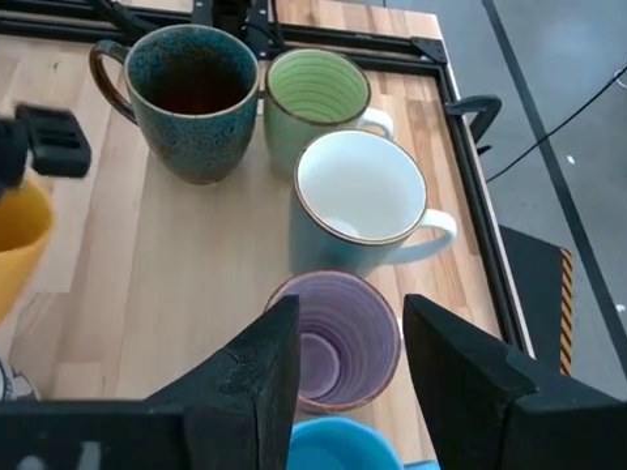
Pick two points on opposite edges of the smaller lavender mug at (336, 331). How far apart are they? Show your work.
Actual span ≈ 8.4 cm
Edge pixels: (317, 270), (361, 405)
Span in pixels = sqrt((361 - 317)^2 + (405 - 270)^2) = 142 px
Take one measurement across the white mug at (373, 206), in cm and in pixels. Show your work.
Actual span ≈ 9.8 cm
Edge pixels: (373, 135), (373, 268)
Span in pixels = 268 - 135 = 133 px
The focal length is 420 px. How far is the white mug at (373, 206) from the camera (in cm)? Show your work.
Depth = focal length * actual span / span in pixels = 420 * 9.8 / 133 = 30.9 cm
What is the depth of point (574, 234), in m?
1.834
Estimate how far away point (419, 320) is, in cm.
9.1
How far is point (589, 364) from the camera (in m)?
1.544
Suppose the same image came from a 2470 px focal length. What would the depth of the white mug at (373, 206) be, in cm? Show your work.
Depth = focal length * actual span / span in pixels = 2470 * 9.8 / 133 = 182.0 cm
